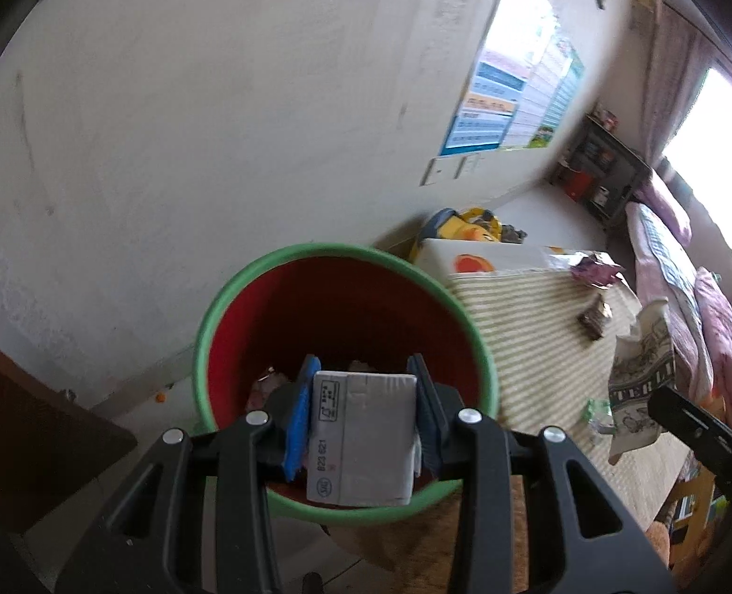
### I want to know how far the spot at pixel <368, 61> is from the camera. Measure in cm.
33.3

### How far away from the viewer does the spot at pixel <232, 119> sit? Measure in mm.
284

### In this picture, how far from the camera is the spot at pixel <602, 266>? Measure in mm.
366

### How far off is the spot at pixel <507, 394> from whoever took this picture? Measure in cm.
25.3

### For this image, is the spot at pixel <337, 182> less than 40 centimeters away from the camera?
nope

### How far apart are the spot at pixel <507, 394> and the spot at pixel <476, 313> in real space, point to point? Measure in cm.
9.7

